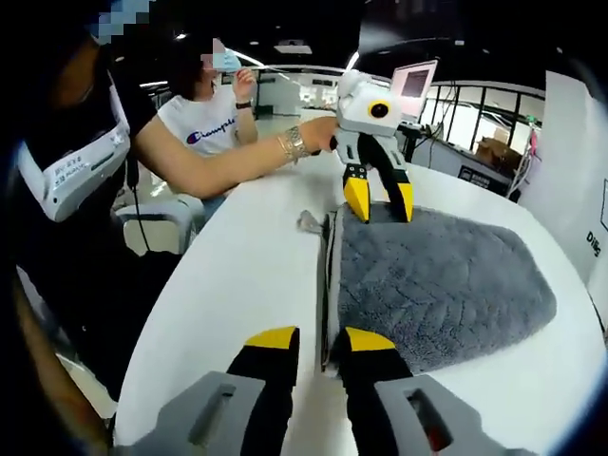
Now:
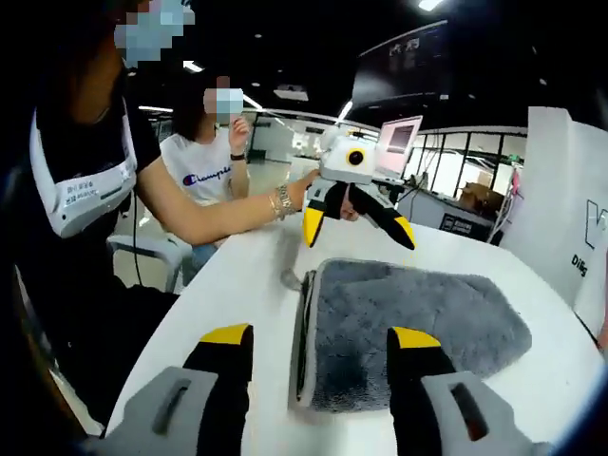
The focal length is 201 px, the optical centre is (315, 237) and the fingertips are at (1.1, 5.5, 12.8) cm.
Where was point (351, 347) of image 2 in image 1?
[380, 302]
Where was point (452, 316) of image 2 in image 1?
[484, 269]
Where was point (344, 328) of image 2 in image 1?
[372, 278]
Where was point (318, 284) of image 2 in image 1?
[340, 227]
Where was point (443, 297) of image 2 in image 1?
[473, 246]
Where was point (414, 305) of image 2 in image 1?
[445, 252]
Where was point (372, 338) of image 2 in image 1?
[406, 289]
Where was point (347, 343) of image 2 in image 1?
[375, 297]
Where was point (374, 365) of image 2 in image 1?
[409, 322]
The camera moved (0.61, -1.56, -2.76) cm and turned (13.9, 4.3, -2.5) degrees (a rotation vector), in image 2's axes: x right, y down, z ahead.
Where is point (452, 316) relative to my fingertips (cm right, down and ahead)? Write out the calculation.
Same point in image 1: (484, 269)
Lens distortion: too large to triangulate
Depth by eye ≈ 19.6 cm
Right of the camera ≈ 17.4 cm
Down from the camera ≈ 10.1 cm
From the fingertips = (right, down, depth) - fingertips = (17.4, 10.1, 19.6) - (1.1, 5.5, 12.8) = (16.3, 4.6, 6.8) cm
Would closing now pinch that exact spot? no
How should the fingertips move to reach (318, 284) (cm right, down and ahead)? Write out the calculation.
Same point in image 1: (340, 227)
Lens distortion: small
Corrected for the turn = (340, 227) rotated by (-13.9, -4.3, 2.5) degrees = (324, 277)
Parallax in y = 277 - 284 = -7 px, too small to triangulate
Depth by eye ≈ 22.5 cm
Right of the camera ≈ 0.4 cm
Down from the camera ≈ 5.4 cm
From the fingertips = (right, down, depth) - fingertips = (0.4, 5.4, 22.5) - (1.1, 5.5, 12.8) = (-0.7, -0.1, 9.7) cm
Would closing now pinch that exact spot? no
